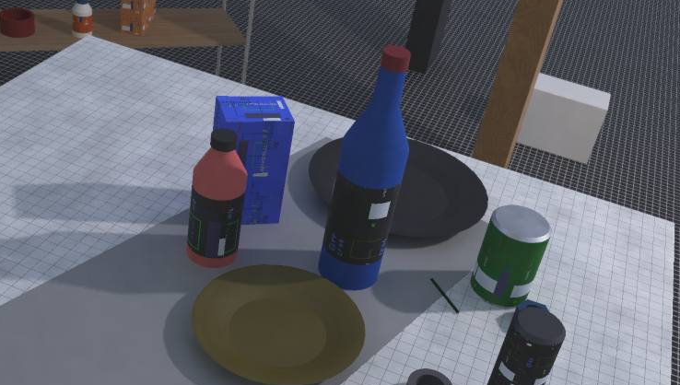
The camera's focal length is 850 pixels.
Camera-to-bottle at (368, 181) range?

37.4 inches

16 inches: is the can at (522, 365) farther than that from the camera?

Yes

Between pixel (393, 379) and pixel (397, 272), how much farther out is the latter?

6.1 inches

